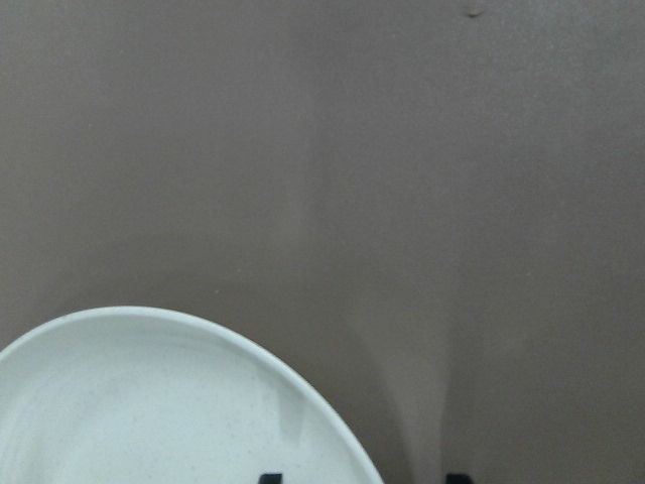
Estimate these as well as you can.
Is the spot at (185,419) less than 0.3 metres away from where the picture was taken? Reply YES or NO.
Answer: YES.
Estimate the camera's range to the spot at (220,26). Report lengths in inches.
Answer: 7.5
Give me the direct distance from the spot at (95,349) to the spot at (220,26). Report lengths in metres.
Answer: 0.139
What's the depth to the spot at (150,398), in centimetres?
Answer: 18.6
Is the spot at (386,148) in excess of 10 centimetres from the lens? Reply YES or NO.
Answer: YES.
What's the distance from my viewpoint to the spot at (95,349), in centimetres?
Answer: 18.3
